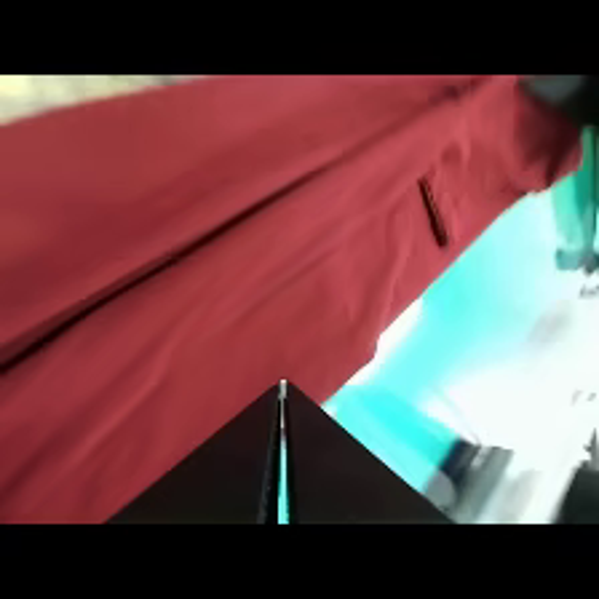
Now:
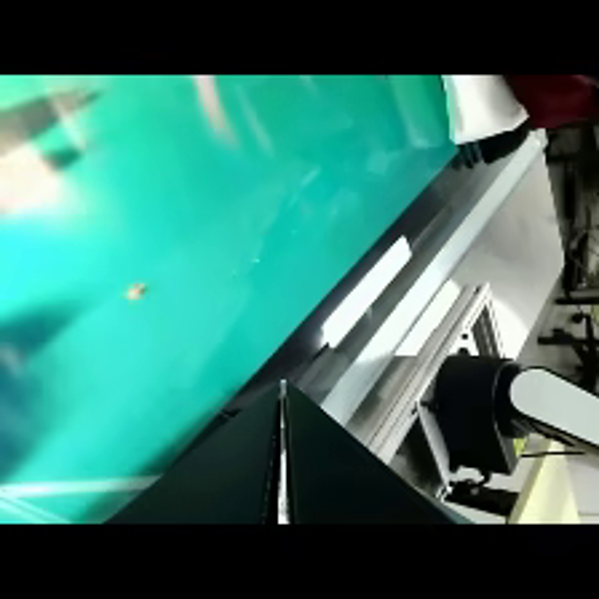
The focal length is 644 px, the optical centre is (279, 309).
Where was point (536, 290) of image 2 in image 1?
out of view
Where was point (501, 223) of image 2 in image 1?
out of view
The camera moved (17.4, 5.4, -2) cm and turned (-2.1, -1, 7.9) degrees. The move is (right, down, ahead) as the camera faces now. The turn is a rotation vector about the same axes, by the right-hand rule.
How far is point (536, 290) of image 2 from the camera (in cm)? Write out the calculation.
In image 1: out of view, so can't triangulate
Estimated depth ≈ 107.8 cm
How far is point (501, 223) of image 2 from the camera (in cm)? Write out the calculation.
In image 1: out of view, so can't triangulate
Estimated depth ≈ 96.2 cm
